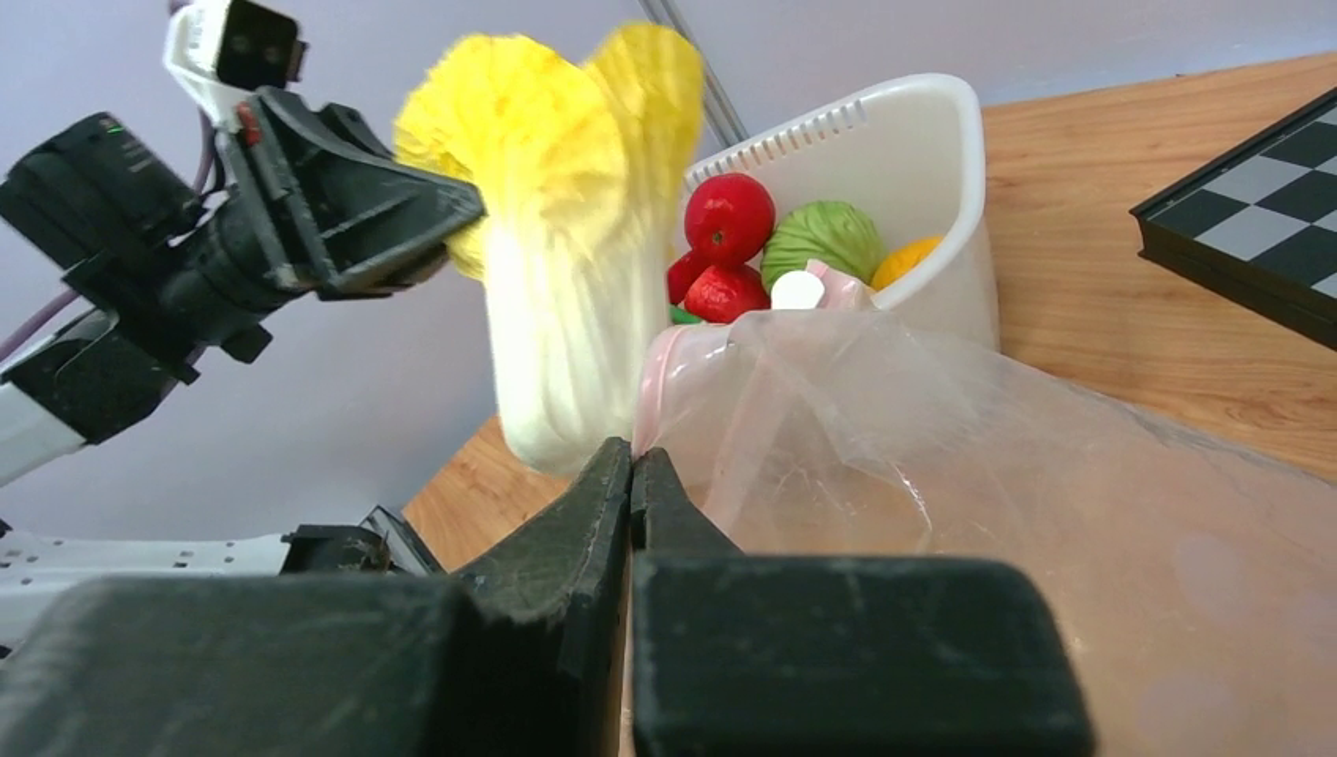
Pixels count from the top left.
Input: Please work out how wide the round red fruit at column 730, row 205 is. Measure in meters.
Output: Probably around 0.073 m.
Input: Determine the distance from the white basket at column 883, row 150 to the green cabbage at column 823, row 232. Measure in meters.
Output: My estimate is 0.081 m.
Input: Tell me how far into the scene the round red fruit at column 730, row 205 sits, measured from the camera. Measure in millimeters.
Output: 554 mm, roughly.
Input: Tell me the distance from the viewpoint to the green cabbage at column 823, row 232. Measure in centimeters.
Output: Around 53.0 cm.
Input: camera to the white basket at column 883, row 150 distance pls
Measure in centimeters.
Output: Estimated at 53.2 cm.
